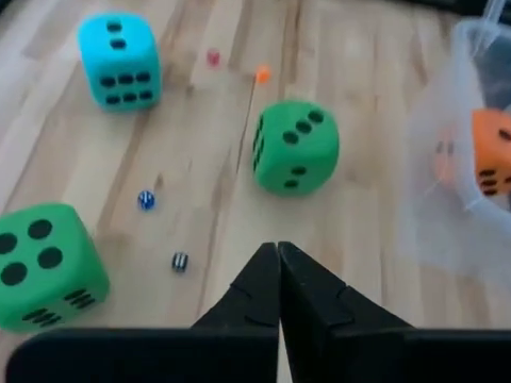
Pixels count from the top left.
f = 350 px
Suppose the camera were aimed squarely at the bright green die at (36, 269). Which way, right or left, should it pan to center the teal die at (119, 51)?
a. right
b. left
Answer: a
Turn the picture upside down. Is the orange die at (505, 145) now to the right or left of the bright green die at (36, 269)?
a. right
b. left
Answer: b
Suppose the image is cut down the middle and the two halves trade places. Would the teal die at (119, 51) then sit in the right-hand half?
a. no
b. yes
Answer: b
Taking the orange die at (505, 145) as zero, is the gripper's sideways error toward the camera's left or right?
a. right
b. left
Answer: b
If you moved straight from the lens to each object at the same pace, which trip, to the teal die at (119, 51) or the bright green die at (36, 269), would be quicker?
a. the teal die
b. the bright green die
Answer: b
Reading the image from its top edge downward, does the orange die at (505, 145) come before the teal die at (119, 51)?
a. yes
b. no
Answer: b
